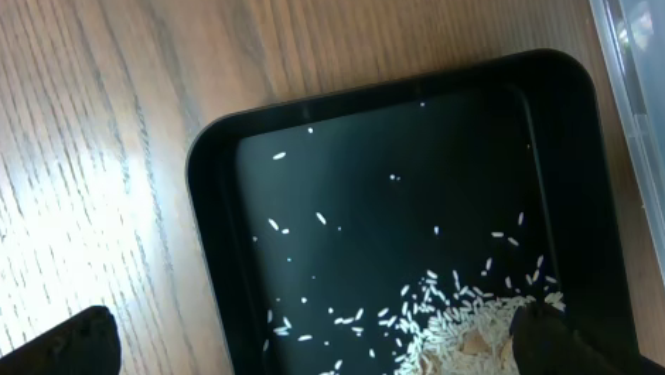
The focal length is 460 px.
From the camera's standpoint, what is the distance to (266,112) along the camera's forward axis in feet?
0.66

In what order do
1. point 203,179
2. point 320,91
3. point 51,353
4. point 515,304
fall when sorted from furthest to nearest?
1. point 515,304
2. point 320,91
3. point 203,179
4. point 51,353

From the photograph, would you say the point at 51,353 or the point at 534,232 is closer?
the point at 51,353

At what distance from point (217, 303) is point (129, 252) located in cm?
5.7

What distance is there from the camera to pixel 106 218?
8.89 inches

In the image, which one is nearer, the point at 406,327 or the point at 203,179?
the point at 203,179

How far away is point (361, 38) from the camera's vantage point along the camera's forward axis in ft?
0.77

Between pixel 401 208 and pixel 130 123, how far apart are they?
14.4 cm

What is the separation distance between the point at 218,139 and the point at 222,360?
11.7 centimetres

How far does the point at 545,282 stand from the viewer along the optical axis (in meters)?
0.26

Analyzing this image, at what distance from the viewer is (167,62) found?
22.3 centimetres

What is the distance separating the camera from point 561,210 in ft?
0.81

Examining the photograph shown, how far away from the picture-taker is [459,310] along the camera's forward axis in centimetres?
25.2

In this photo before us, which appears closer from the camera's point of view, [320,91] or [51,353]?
[51,353]

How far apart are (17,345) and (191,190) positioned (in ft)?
0.42

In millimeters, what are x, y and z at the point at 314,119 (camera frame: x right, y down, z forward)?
(-9, -34, 228)

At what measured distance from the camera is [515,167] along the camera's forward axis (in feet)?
0.82

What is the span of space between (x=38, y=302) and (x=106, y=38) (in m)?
0.14

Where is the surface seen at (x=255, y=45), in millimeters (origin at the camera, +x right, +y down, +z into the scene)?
(-39, -72, 228)

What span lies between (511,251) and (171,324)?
183mm

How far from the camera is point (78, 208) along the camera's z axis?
0.22 meters

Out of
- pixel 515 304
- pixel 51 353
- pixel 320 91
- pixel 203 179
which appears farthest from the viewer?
pixel 515 304

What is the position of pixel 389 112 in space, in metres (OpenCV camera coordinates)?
(0.029, -0.039, 0.237)
